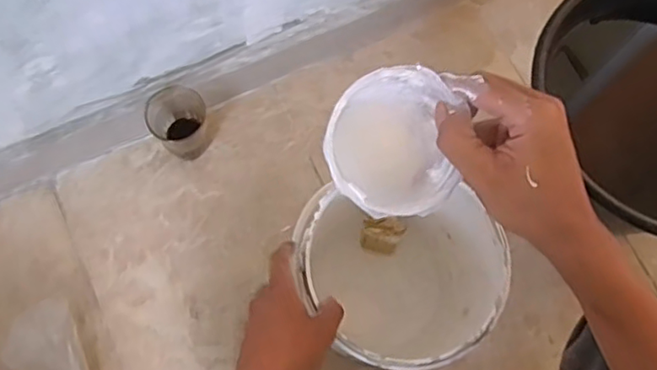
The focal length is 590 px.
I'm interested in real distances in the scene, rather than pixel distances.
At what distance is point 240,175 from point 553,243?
44.0 centimetres

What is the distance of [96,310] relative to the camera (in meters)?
0.657

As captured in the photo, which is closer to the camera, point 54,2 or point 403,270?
point 54,2

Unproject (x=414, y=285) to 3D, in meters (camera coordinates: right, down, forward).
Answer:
(0.098, 0.115, 0.681)

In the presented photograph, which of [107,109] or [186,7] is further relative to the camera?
[107,109]

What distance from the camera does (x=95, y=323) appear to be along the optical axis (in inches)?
25.69

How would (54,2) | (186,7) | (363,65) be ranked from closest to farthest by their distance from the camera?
1. (54,2)
2. (186,7)
3. (363,65)

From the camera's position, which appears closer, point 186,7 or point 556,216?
point 556,216

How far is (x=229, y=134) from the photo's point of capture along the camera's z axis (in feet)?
2.389

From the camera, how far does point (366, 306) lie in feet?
2.223

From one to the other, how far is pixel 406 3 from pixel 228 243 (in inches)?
14.51

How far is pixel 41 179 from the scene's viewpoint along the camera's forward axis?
2.257ft

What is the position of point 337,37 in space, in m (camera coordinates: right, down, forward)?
(0.011, -0.187, 0.756)

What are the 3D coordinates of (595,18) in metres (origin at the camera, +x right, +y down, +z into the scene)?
(0.280, -0.175, 0.639)

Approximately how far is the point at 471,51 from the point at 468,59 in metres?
0.010

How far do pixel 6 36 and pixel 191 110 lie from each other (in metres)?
0.225

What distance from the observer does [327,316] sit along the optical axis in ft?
1.547

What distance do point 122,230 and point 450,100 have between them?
0.449 meters

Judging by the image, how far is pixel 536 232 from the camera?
0.369 m

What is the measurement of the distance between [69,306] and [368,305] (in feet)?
1.100

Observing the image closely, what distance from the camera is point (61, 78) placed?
57.6 cm

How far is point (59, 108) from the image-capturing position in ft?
2.019

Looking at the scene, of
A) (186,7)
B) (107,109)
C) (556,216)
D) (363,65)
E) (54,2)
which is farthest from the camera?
(363,65)
